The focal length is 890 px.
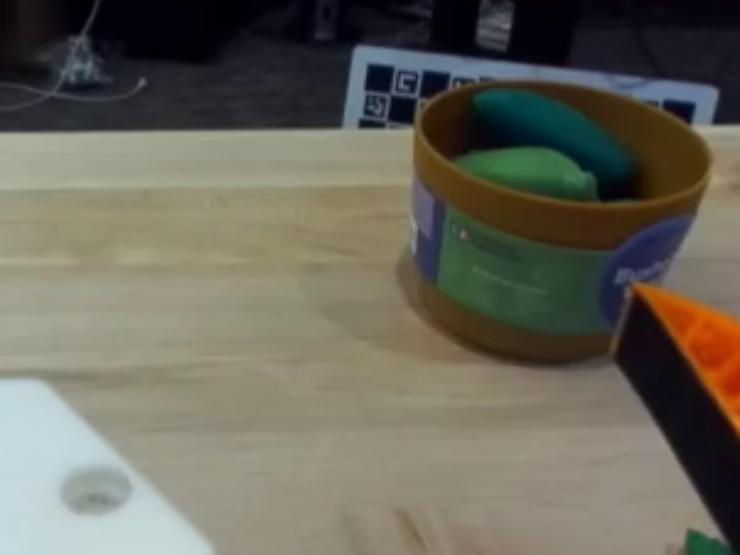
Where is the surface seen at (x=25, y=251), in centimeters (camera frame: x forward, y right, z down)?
(51.4, -20.7, -1.5)

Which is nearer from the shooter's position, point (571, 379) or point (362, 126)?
point (571, 379)

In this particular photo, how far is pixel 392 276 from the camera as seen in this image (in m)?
0.526

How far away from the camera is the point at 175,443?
400 millimetres

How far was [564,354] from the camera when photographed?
46.8cm

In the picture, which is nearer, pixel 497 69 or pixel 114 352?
pixel 114 352

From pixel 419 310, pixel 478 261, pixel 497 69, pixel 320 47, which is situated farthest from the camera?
pixel 320 47

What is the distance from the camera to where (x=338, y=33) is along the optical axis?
3.573 metres

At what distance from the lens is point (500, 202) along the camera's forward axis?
0.421 meters

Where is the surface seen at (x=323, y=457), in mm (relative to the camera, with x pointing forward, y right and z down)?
(404, -21, 81)

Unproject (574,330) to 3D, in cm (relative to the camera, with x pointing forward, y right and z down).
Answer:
(45.4, 9.5, 2.5)

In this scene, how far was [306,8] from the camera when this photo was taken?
140.19 inches

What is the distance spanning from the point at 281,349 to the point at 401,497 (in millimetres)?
108

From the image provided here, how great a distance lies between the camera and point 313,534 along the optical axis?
1.208 feet

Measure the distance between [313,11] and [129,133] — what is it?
3037 mm

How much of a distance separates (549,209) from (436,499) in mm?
135

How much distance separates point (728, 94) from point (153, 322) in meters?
3.151

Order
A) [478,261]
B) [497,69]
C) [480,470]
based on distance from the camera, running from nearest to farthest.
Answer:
1. [480,470]
2. [478,261]
3. [497,69]

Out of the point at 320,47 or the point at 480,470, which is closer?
the point at 480,470

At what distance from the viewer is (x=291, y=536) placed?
1.199 ft

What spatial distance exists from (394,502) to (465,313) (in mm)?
114

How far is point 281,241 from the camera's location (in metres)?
0.546

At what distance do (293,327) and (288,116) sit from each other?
2.551 m
